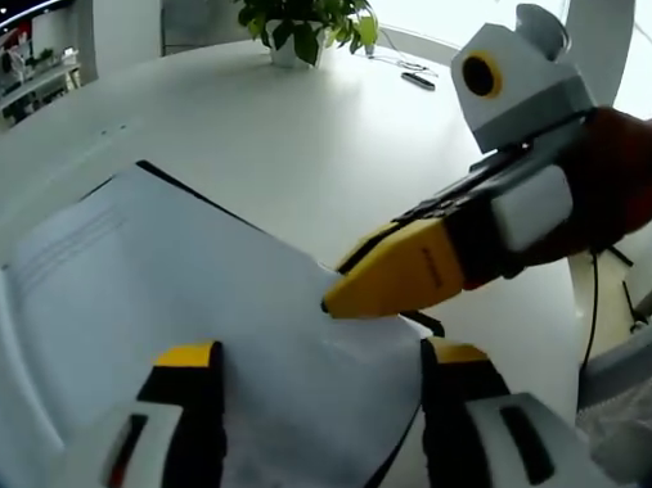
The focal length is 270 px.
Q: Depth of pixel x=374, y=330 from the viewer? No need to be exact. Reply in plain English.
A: Close to 139 mm.
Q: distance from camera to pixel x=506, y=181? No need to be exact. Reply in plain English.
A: It's 74 mm away.
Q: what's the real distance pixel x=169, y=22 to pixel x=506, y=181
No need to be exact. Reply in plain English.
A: It comes to 3675 mm.
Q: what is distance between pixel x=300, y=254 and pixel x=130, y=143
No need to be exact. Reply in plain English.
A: They're about 279 mm apart.
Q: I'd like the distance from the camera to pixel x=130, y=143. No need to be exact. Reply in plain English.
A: It's 260 mm away.
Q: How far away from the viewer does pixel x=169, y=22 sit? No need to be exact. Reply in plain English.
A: Roughly 1946 mm from the viewpoint.
